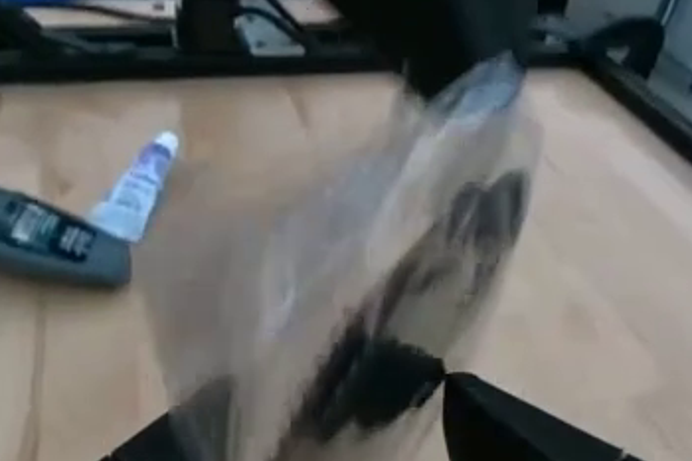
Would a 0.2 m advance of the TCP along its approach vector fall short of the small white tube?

yep

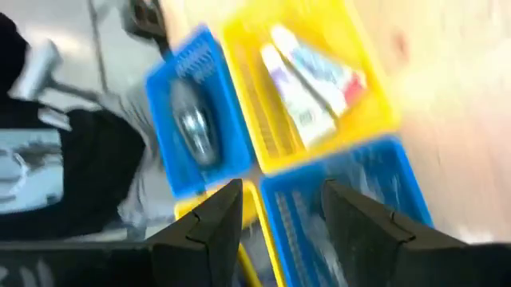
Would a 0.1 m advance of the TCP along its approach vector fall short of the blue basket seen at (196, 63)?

yep

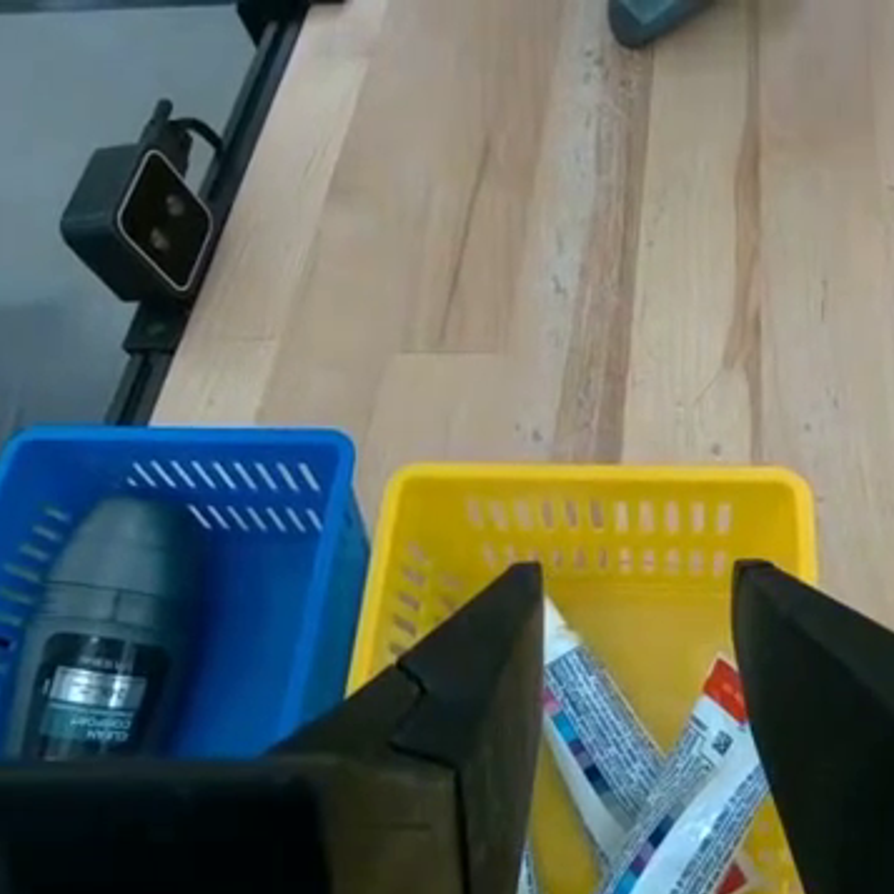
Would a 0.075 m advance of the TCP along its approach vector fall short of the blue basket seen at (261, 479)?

yep

